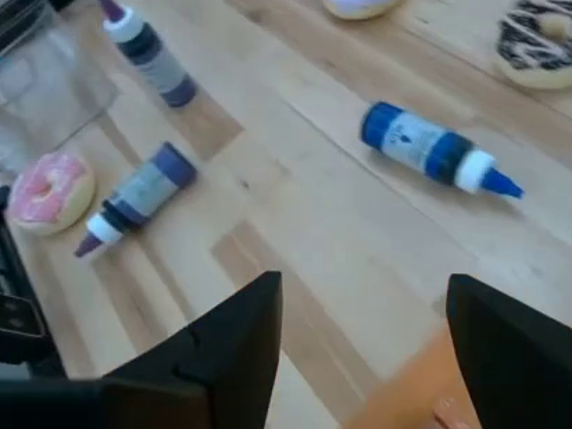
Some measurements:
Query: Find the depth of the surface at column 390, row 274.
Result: I'd estimate 0.298 m.
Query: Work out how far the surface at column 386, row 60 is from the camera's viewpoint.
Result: 0.387 m or so.
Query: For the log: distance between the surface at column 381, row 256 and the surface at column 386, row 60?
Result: ~0.184 m
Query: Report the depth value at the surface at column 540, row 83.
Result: I'd estimate 0.306 m.
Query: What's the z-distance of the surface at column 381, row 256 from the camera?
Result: The depth is 0.306 m.
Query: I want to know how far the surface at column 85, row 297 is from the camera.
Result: The surface at column 85, row 297 sits about 0.386 m away.
